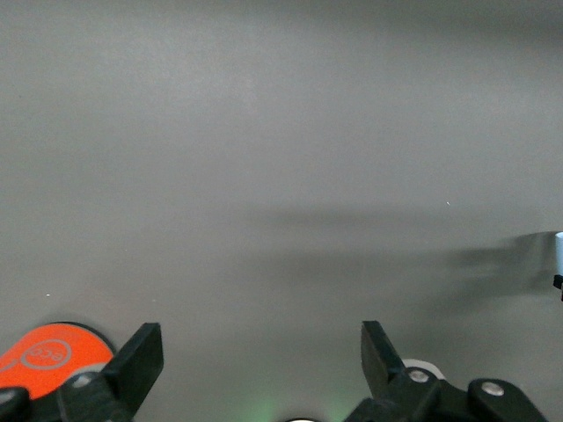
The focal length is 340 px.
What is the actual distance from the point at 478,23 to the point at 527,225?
0.355 m

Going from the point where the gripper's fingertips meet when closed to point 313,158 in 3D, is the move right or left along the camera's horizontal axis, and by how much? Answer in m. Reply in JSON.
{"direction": "right", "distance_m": 0.059}

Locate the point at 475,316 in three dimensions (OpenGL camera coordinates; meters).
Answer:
(0.366, -0.196, -0.647)

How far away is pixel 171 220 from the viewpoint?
0.577 m

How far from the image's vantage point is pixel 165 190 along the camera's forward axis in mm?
565

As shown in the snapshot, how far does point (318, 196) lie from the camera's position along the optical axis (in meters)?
0.578

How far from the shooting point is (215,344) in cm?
63.8

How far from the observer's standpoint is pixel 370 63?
0.531m

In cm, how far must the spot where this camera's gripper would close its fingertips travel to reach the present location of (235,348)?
52.0

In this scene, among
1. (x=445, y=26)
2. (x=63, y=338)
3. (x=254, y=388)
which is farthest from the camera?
(x=254, y=388)

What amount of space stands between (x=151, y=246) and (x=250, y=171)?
215mm

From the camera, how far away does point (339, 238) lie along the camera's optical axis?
23.54 inches

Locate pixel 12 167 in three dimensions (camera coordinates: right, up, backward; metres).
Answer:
(-0.438, 0.076, -0.545)

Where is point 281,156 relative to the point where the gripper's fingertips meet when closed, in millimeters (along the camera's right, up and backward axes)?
(7, 157, -395)

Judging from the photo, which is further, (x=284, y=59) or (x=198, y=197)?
(x=198, y=197)

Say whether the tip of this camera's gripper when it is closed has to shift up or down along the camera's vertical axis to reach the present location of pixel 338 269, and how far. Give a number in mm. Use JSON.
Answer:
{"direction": "down", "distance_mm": 36}

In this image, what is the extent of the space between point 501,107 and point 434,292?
1.112 feet

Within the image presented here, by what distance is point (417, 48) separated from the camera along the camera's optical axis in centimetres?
52.9

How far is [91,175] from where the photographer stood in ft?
1.816

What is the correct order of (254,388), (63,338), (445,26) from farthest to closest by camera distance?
(254,388) → (63,338) → (445,26)

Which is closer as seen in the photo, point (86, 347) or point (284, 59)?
point (284, 59)

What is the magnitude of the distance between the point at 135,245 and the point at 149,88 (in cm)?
26.1

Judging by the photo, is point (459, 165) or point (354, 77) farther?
point (459, 165)

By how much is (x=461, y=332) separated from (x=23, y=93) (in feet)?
2.828

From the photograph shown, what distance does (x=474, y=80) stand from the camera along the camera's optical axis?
544 millimetres

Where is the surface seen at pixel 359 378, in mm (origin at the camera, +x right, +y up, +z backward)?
(148, -323, -669)

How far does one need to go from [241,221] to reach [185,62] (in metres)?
0.264
